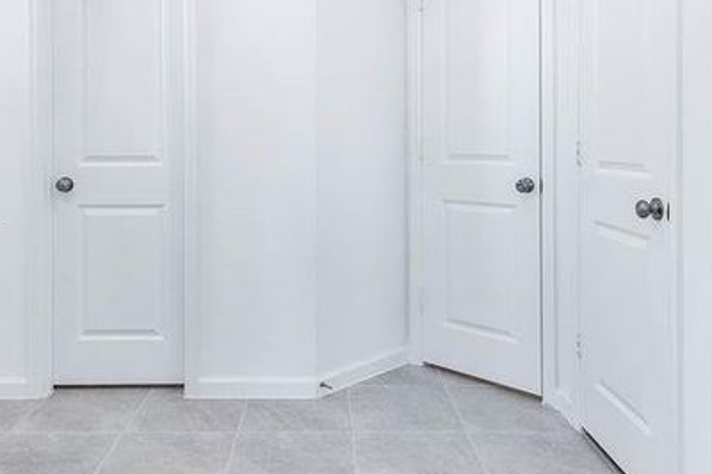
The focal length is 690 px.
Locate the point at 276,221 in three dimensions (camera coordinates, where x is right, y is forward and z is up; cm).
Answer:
(-36, 311, 9)

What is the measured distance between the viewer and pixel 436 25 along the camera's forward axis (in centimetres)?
333

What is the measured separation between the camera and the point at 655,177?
2131 mm

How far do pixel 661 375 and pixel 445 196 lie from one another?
1.46m

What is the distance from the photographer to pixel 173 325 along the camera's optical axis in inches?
127

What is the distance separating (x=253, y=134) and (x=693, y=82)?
1.81 metres

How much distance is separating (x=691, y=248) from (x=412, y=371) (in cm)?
183

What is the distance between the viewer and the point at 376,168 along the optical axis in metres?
3.39

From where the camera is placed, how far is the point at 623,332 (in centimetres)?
247

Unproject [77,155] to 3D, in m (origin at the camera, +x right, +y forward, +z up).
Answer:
(-1.30, 3.11, 0.39)

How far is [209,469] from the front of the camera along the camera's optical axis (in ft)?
8.34

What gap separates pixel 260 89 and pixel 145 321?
3.95ft

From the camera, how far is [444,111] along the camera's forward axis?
11.1 feet

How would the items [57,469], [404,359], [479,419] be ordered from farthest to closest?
[404,359]
[479,419]
[57,469]

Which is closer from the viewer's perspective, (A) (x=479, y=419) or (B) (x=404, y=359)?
(A) (x=479, y=419)

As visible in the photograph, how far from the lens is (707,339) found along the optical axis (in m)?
1.91

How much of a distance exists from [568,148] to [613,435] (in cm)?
108

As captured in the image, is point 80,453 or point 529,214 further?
point 529,214

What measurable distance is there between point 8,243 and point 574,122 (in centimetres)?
249

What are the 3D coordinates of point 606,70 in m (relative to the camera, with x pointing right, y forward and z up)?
(0.89, 2.44, 0.61)

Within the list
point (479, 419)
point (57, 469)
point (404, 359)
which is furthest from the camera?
point (404, 359)

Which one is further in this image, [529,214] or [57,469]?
[529,214]

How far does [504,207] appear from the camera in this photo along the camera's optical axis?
3245mm
